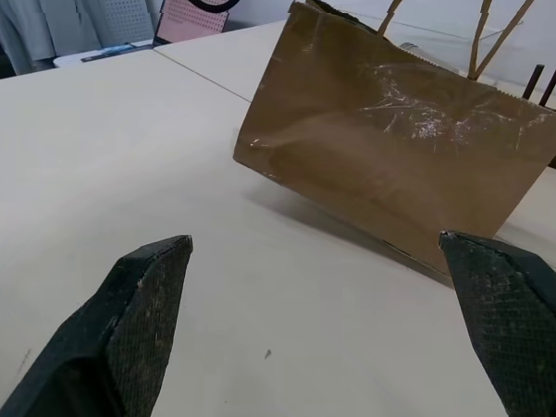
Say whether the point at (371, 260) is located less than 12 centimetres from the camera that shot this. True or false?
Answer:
False.
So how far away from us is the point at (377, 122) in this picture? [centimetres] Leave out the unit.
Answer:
25.7
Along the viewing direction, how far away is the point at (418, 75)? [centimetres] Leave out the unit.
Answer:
24.2
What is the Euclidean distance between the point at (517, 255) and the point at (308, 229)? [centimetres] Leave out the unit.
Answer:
23.5
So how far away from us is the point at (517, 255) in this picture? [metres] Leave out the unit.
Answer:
0.075
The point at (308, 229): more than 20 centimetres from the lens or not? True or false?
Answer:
True.
